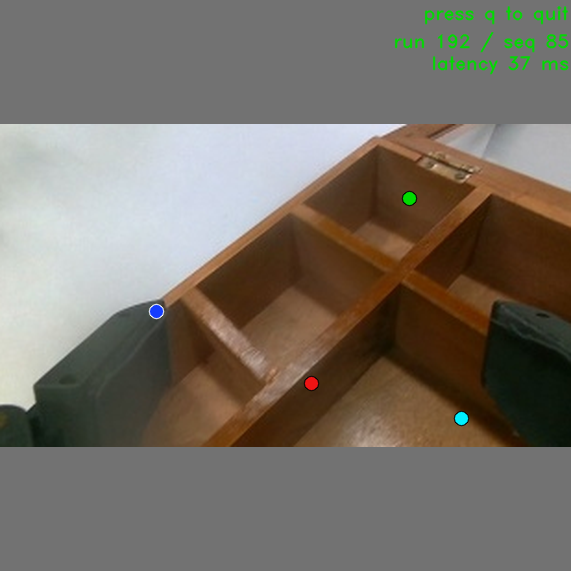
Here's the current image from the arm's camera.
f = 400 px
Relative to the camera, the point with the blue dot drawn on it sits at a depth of 8.9cm.
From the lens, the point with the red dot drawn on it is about 14.7cm away.
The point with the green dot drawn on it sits 21.4cm from the camera.
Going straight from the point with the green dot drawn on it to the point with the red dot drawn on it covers 12.1cm.
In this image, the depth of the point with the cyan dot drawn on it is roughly 16.6cm.
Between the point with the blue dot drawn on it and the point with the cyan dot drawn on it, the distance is 13.7cm.
